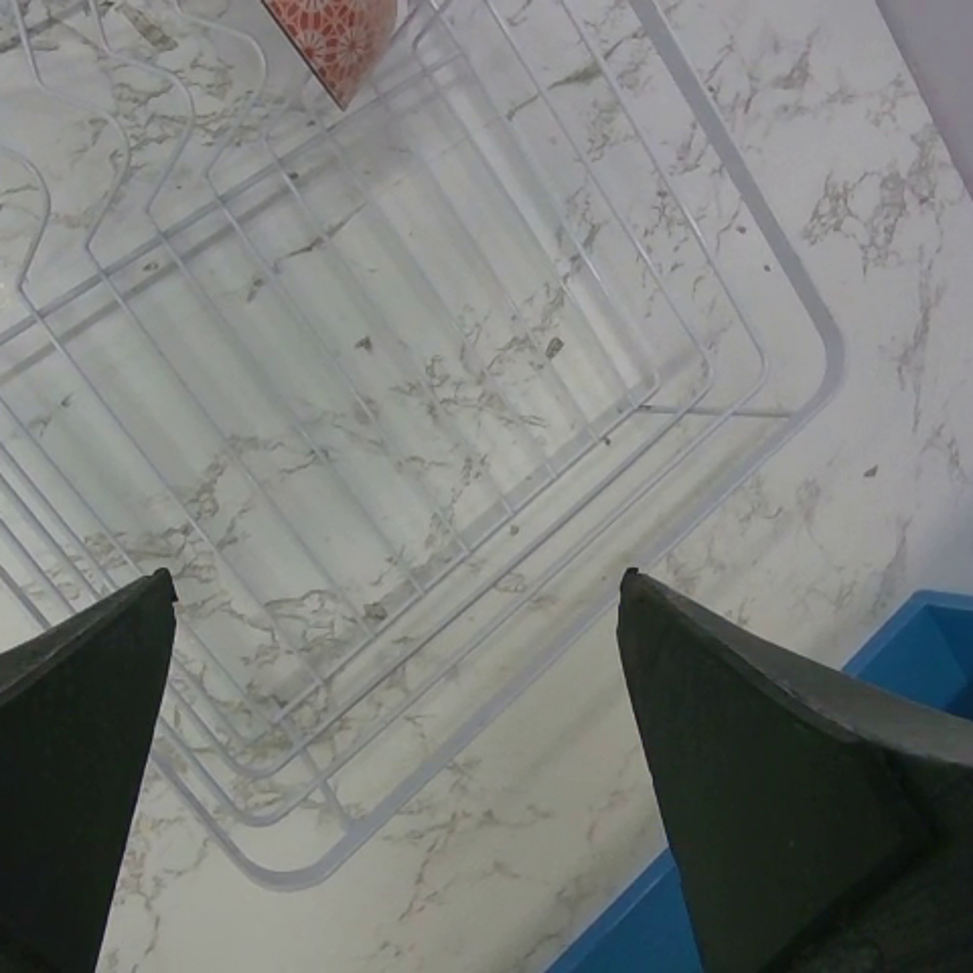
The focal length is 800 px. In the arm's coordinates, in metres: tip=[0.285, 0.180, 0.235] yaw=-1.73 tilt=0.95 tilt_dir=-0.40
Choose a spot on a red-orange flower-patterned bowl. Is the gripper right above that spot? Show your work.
Red-orange flower-patterned bowl: pixel (341, 35)
Going straight down, the gripper lands at: (238, 555)
Offset right in the image ≈ 0.019 m
Offset up in the image ≈ 0.181 m
Image right, in the arm's axes = (cos(yaw), sin(yaw)) = (cos(-1.73), sin(-1.73)) = (-0.159, -0.987)
Image up, in the arm's axes = (-sin(yaw), cos(yaw)) = (0.987, -0.159)
Move = offset right × image right + offset up × image up = 0.019 × (-0.159, -0.987) + 0.181 × (0.987, -0.159) = (0.176, -0.048) m
Target = tip + move = (0.285, 0.180) + (0.176, -0.048) = (0.461, 0.132) m
Distance to move = √(0.176² + (-0.048)²) = 0.182 m
Lined up (within 0.02 m)? 0.182 ≥ 0.02, so no
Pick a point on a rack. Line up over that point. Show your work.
Rack: pixel (400, 365)
Going straight down, the gripper lands at: (238, 555)
Offset right in the image ≈ 0.077 m
Offset up in the image ≈ 0.090 m
Image right, in the arm's axes = (cos(yaw), sin(yaw)) = (cos(-1.73), sin(-1.73)) = (-0.159, -0.987)
Image up, in the arm's axes = (-sin(yaw), cos(yaw)) = (0.987, -0.159)
Move = offset right × image right + offset up × image up = 0.077 × (-0.159, -0.987) + 0.090 × (0.987, -0.159) = (0.077, -0.090) m
Target = tip + move = (0.285, 0.180) + (0.077, -0.090) = (0.362, 0.090) m
Distance to move = √(0.077² + (-0.090)²) = 0.118 m
Lined up before the move (within 0.02 m)? 0.118 ≥ 0.02, so no
